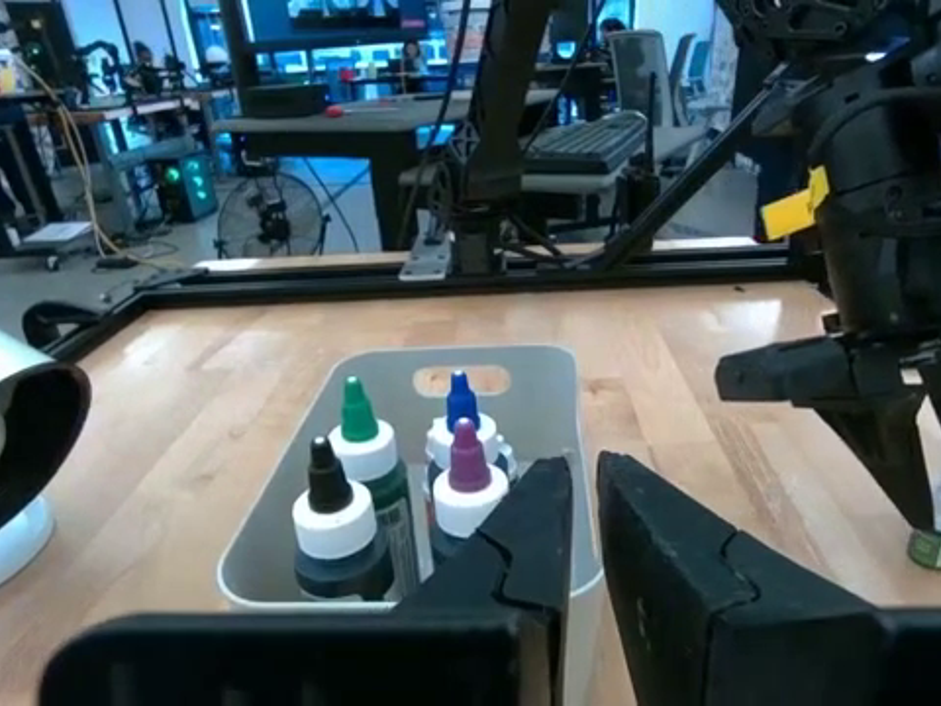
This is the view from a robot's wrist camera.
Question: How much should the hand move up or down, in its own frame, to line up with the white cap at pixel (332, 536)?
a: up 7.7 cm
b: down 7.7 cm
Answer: b

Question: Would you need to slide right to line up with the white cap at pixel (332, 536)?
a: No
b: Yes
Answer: a

